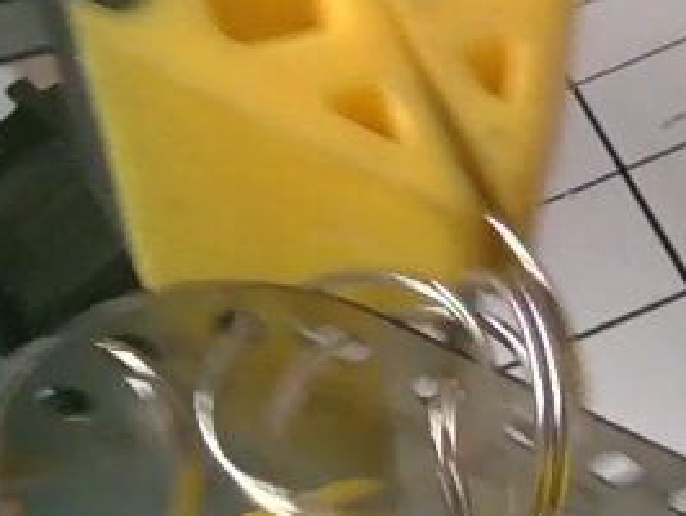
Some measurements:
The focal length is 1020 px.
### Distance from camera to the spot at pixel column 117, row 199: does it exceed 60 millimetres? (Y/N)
Y

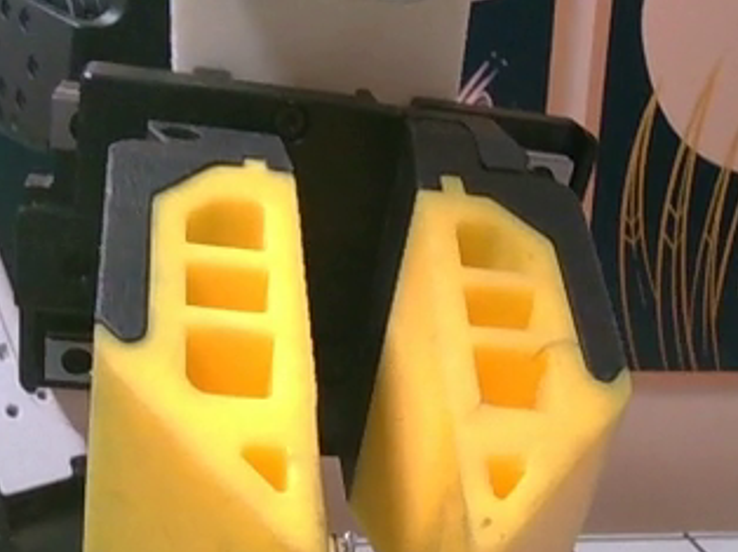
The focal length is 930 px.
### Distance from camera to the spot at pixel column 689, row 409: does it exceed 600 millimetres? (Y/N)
Y

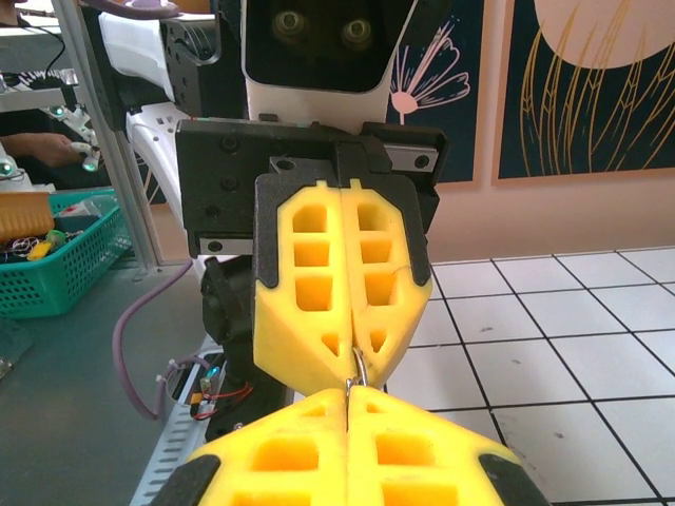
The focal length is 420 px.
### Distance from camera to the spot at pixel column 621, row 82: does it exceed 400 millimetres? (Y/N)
Y

